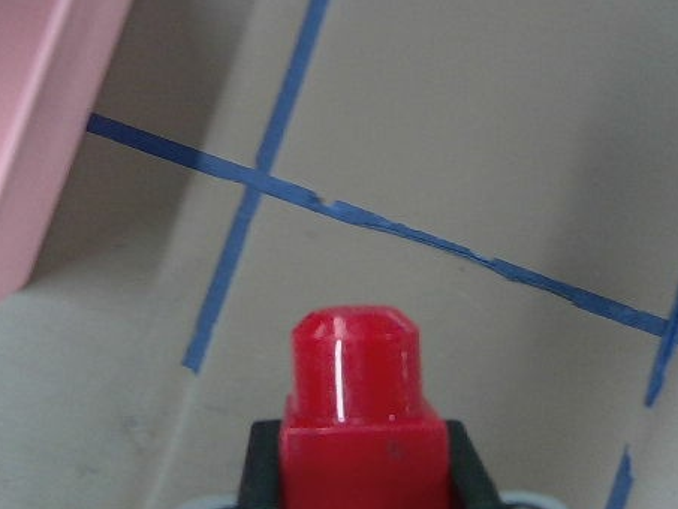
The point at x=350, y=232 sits 14.3 inches from the camera.
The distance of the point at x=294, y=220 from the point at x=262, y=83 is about 2.9 inches.
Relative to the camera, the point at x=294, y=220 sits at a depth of 14.2 inches.
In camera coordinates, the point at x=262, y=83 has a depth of 13.9 inches.
